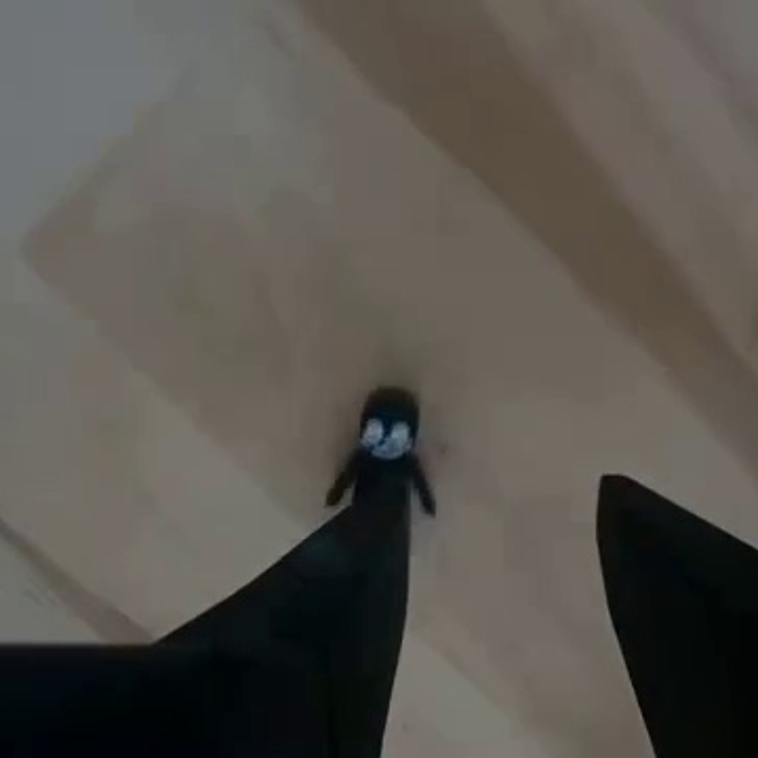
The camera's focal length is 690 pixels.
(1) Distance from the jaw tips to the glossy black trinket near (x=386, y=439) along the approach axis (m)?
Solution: 0.022 meters
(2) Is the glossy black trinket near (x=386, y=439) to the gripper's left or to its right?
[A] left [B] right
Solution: A
